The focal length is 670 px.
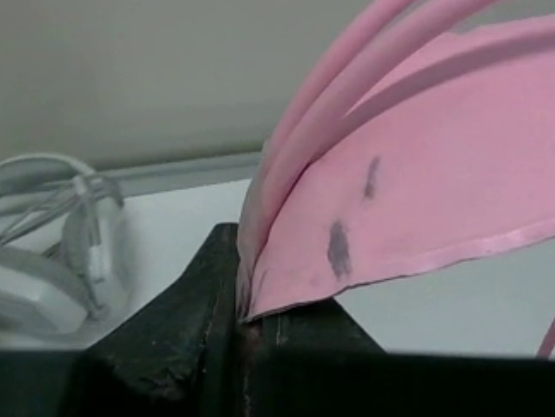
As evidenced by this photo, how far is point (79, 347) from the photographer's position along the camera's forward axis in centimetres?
66.0

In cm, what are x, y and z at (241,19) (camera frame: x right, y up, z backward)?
(-3.6, 19.1, -66.8)

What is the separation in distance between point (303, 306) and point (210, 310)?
0.013 m

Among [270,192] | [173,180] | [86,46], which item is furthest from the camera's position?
[173,180]

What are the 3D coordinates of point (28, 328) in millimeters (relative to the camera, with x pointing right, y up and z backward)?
(-241, -116, -659)

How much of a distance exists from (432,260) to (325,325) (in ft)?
0.058

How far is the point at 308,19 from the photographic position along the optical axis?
2.281 feet

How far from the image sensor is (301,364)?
1.37 inches

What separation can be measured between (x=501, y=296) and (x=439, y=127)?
73.9cm

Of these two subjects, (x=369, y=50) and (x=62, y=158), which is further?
(x=62, y=158)

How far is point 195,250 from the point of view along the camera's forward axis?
74.7 centimetres

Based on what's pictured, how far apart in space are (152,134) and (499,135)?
2.328ft

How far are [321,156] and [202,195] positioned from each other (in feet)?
2.253

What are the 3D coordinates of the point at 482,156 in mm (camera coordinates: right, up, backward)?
(30, 8, -97)

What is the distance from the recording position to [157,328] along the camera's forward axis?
88mm

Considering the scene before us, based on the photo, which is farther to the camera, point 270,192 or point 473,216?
point 270,192

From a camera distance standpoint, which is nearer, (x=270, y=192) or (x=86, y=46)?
(x=270, y=192)

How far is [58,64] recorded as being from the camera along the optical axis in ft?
2.120

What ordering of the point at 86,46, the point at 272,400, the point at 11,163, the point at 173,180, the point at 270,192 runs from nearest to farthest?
the point at 272,400
the point at 270,192
the point at 86,46
the point at 11,163
the point at 173,180

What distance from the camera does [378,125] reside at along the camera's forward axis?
10.7 centimetres

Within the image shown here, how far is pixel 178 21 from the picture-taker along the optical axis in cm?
64.6

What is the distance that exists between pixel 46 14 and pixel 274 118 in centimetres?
31.3

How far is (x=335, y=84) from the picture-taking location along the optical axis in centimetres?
11.0
